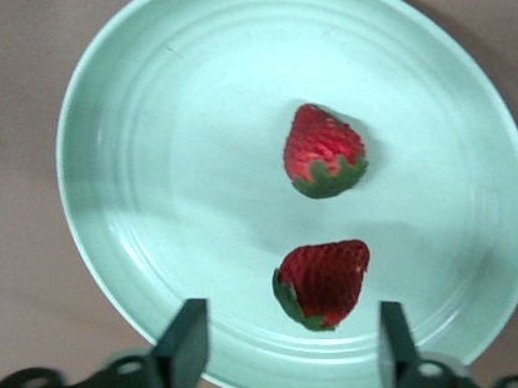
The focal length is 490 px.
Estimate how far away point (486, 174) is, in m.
0.182
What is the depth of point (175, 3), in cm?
18.2
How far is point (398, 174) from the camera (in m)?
0.198
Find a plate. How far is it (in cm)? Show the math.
Pixel: (169, 104)
Edges: (87, 48), (506, 322)
Apparent size = sqrt((506 - 87)^2 + (322 - 48)^2) = 501 px
True size ≈ 19.4 cm
Distance = focal length * true size / apparent size = 490 * 19.4 / 501 = 19.0 cm
